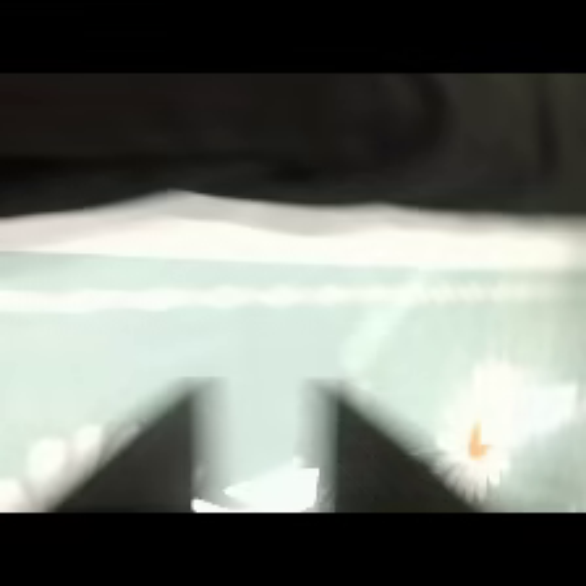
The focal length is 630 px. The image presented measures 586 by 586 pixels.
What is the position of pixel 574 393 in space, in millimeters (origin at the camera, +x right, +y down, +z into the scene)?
(272, 82, 567)

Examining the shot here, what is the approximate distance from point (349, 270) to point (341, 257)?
10 mm

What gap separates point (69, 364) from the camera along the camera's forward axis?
253 mm

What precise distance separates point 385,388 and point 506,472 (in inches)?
7.55

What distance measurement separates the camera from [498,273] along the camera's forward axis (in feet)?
1.464

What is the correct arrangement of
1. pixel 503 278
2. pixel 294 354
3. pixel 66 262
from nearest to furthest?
pixel 66 262
pixel 294 354
pixel 503 278

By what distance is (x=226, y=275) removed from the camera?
29.4 cm

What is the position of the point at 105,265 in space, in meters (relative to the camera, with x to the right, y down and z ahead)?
(-0.068, -0.015, 0.254)

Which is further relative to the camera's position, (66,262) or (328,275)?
(328,275)

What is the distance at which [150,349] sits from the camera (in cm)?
27.6

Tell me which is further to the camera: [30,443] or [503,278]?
[503,278]

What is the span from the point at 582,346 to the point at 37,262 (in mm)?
488

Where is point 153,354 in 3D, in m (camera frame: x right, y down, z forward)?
(-0.053, 0.023, 0.277)

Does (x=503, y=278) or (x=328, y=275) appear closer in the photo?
(x=328, y=275)

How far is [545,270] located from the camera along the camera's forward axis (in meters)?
0.488

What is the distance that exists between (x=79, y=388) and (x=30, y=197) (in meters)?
0.080

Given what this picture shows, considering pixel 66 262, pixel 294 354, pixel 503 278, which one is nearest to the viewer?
pixel 66 262

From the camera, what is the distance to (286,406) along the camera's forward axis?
0.336 meters

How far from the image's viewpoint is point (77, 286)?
0.815ft

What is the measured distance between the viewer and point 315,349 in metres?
0.342

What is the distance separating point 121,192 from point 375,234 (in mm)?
159

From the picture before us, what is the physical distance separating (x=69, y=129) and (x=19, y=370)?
3.65 inches

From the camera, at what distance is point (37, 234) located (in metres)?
0.234
